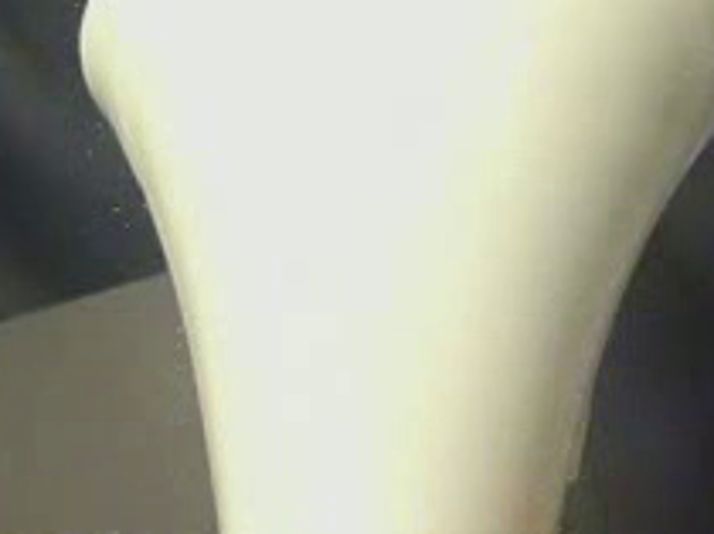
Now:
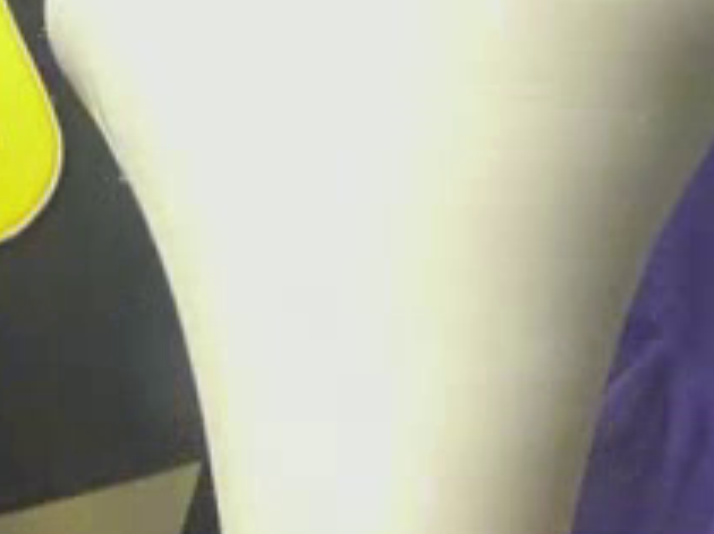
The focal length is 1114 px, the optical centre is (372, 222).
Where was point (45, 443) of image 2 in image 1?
hidden
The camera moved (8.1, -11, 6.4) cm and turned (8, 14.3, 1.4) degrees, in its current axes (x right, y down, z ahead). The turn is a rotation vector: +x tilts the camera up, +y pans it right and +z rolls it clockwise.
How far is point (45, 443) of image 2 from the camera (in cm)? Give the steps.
Same point in image 1: hidden, so can't triangulate
Depth ≈ 101.0 cm
